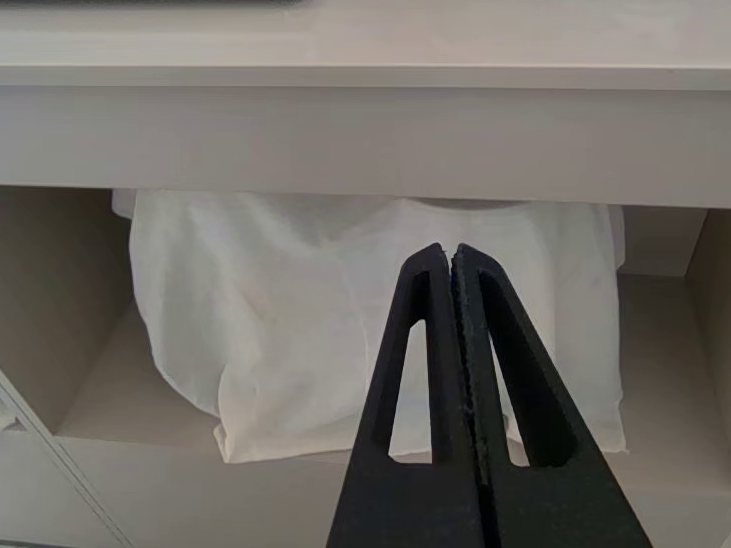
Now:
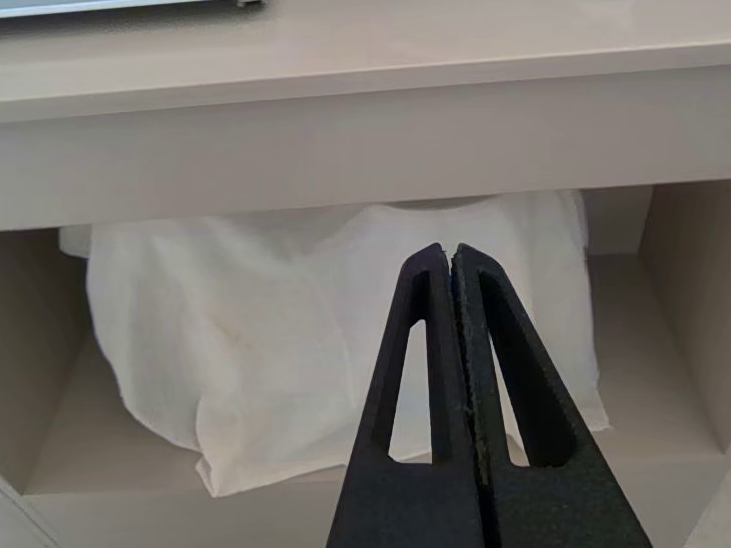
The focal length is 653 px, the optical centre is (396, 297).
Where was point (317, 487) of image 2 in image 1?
[329, 468]
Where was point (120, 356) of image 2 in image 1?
[154, 317]
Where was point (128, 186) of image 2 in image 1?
[160, 156]
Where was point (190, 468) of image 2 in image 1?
[208, 432]
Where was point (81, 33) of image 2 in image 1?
[134, 7]
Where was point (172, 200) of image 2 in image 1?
[200, 174]
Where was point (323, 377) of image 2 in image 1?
[342, 362]
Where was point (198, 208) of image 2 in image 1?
[224, 184]
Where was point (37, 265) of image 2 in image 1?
[89, 223]
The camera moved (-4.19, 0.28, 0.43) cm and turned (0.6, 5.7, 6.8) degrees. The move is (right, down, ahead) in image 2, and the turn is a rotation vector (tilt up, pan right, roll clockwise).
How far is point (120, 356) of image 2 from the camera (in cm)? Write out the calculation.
Match in image 1: (154, 317)
Lens distortion: small
With the camera's turn undone = (154, 317) rotated by (-0.6, -5.7, -6.8) degrees = (82, 359)
Disparity in x = 82 - 120 = -38 px
Pixels from centre = 82 - 396 = -314 px
Depth = (focal length · move right - pixels from centre · move ahead) / disparity = (653 · (-4.19) - (-314) · 0.43) / (-38) = (-2736.07 - (-135.02)) / (-38) = -2601.05 / (-38) = 68.4 cm
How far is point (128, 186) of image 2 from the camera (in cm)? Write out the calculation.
Match in image 1: (160, 156)
Lens distortion: small
With the camera's turn undone = (160, 156) rotated by (-0.6, -5.7, -6.8) degrees = (69, 191)
Disparity in x = 69 - 128 = -59 px
Pixels from centre = 69 - 396 = -327 px
Depth = (focal length · move right - pixels from centre · move ahead) / disparity = (653 · (-4.19) - (-327) · 0.43) / (-59) = (-2736.07 - (-140.61)) / (-59) = -2595.46 / (-59) = 44.0 cm
